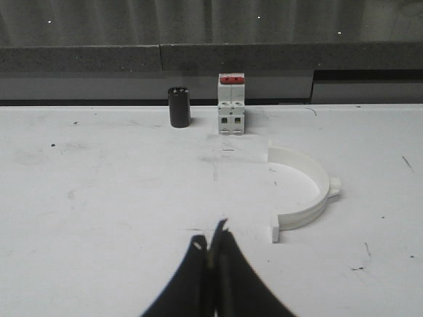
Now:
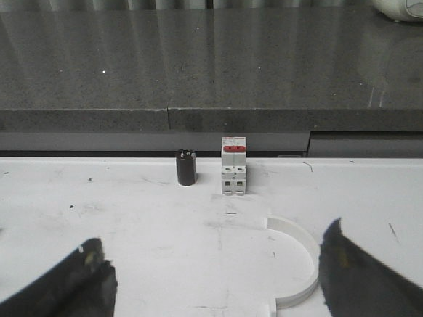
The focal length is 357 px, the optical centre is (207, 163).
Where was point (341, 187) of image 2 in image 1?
[347, 127]
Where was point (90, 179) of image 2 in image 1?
[75, 123]
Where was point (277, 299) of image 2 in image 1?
[279, 216]
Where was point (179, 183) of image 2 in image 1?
[172, 125]
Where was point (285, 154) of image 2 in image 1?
[286, 102]
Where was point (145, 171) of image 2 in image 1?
[136, 116]
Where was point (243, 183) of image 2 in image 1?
[241, 119]
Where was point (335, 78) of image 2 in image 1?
[339, 23]
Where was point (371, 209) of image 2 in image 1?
[382, 144]
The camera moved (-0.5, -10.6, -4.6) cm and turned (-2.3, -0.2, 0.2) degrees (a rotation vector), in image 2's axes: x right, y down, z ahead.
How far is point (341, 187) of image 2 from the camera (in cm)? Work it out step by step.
In image 1: (347, 127)
Lens distortion: small
Without the rotation = (347, 127) rotated by (2.3, 0.2, -0.2) degrees = (349, 112)
Disparity in y = 112 - 187 = -75 px
Pixels from centre = 112 - 163 = -51 px
Depth = (focal length * move down - pixels from centre * move ahead) / disparity = (357 * (-10.6) - (-51) * (-4.6)) / (-75) = (-3784.2 - 234.6) / (-75) = -4018.8 / (-75) = 53.6 cm
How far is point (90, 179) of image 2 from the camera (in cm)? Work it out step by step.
In image 1: (75, 123)
Lens distortion: small
Without the rotation = (75, 123) rotated by (2.3, 0.2, -0.2) degrees = (76, 109)
Disparity in y = 109 - 179 = -70 px
Pixels from centre = 109 - 163 = -54 px
Depth = (focal length * move down - pixels from centre * move ahead) / disparity = (357 * (-10.6) - (-54) * (-4.6)) / (-70) = (-3784.2 - 248.4) / (-70) = -4032.6 / (-70) = 57.6 cm
